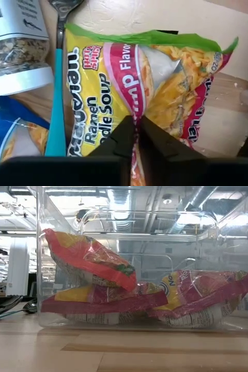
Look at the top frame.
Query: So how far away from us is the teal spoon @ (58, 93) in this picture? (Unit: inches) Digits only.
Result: 5.4
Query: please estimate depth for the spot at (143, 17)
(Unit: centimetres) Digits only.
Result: 12.9
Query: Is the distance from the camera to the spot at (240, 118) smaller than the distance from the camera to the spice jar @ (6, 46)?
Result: nope
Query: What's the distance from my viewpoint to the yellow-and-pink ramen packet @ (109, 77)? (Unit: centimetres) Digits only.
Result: 10.4
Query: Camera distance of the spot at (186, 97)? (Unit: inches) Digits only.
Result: 4.5
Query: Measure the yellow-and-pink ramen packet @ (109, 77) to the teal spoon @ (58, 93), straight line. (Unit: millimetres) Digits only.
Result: 57
